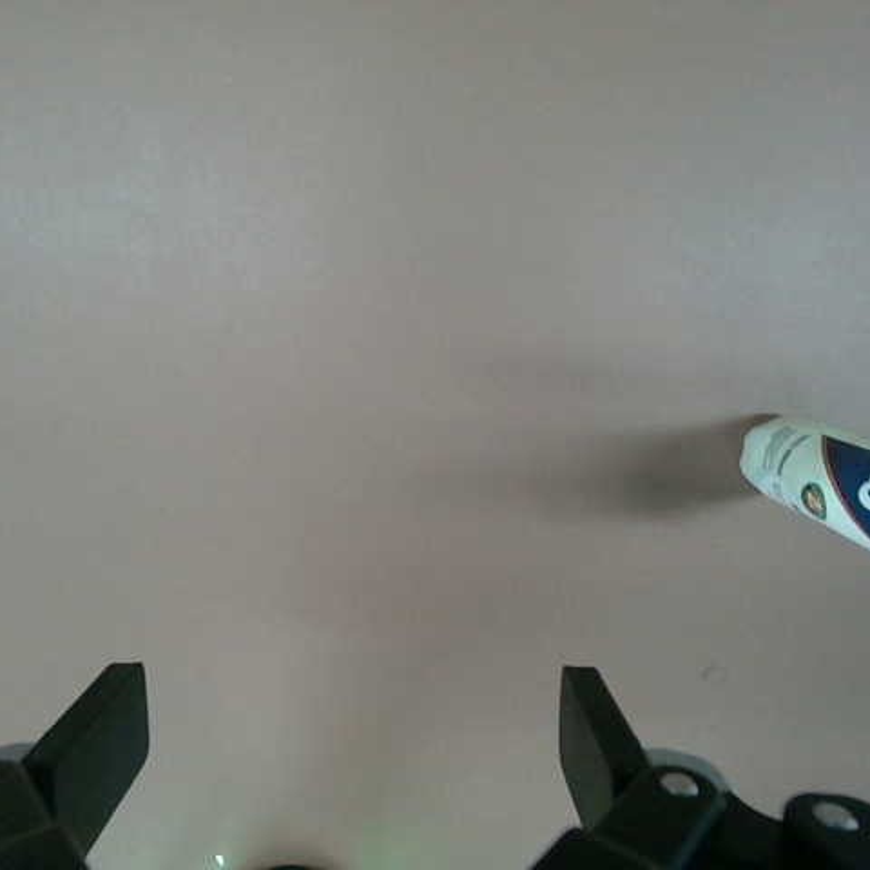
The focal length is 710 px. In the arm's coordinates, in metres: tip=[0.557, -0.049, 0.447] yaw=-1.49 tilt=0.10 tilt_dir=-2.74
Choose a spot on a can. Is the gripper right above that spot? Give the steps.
Can: at (863, 499)
Going straight down, the gripper lands at: (368, 419)
Offset right in the image ≈ 0.330 m
Offset up in the image ≈ -0.036 m
Image right, in the arm's axes = (cos(yaw), sin(yaw)) = (cos(-1.49), sin(-1.49)) = (0.081, -0.997)
Image up, in the arm's axes = (-sin(yaw), cos(yaw)) = (0.997, 0.081)
Move = offset right × image right + offset up × image up = 0.330 × (0.081, -0.997) + (-0.036) × (0.997, 0.081) = (-0.009, -0.332) m
Goal = tip + move = (0.557, -0.049) + (-0.009, -0.332) = (0.548, -0.381) m
Distance to move = √((-0.009)² + (-0.332)²) = 0.332 m
Lined up (within 0.02 m)? 0.332 ≥ 0.02, so no
